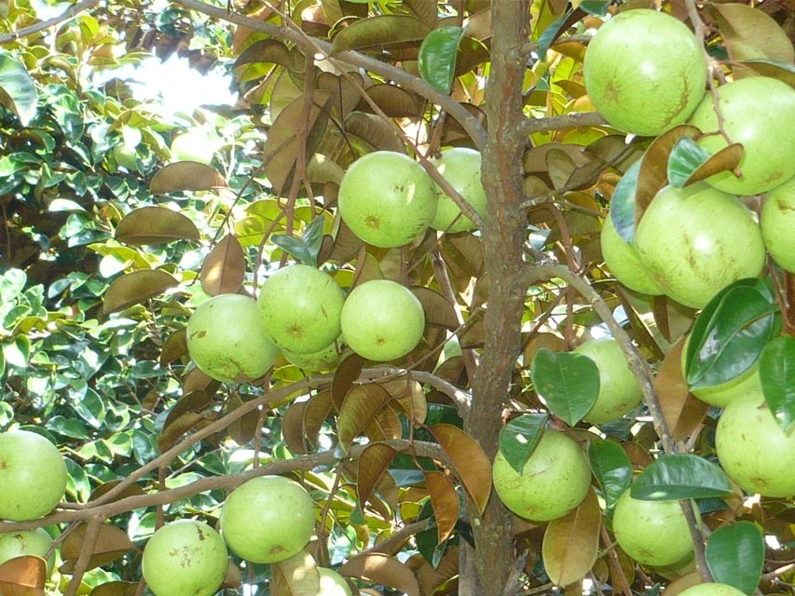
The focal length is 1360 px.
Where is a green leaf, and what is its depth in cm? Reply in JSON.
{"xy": [731, 333], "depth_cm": 84.0}
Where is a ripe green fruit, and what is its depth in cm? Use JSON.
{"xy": [698, 242], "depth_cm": 84.0}
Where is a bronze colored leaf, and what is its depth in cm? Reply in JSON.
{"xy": [678, 397], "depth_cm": 97.2}
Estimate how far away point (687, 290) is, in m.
0.87
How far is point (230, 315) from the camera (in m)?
1.14
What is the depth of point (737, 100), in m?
0.84
